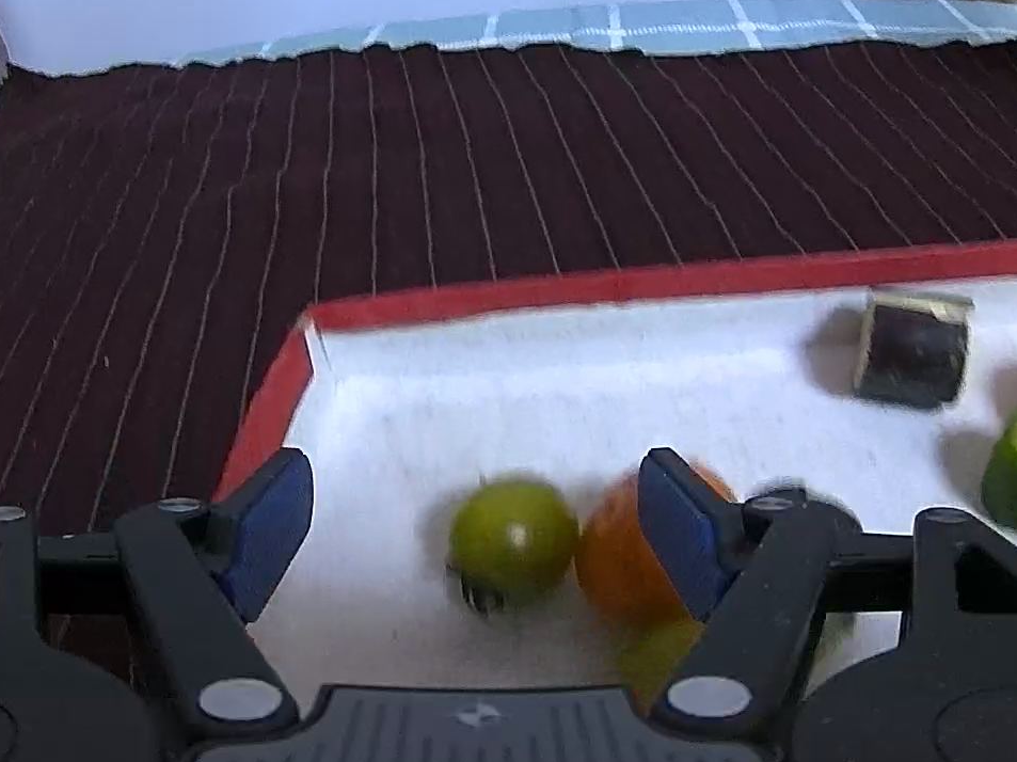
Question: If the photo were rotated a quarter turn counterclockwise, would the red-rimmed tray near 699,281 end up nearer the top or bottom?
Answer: top

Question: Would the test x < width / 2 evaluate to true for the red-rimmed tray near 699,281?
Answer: no

